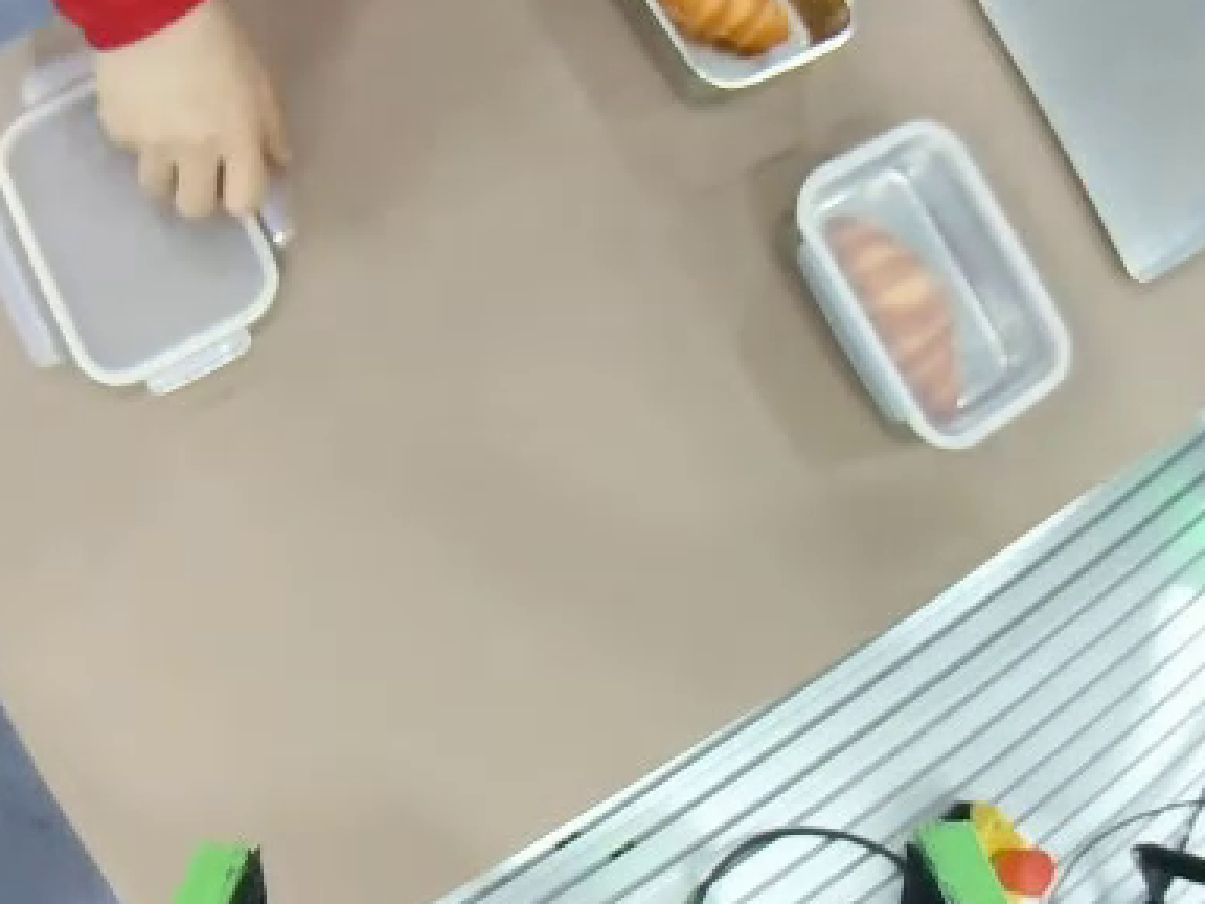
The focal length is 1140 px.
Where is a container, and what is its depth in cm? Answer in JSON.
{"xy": [1012, 296], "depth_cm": 69.4}
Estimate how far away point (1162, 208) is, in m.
0.770
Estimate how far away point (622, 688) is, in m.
0.681
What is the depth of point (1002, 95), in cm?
74.3
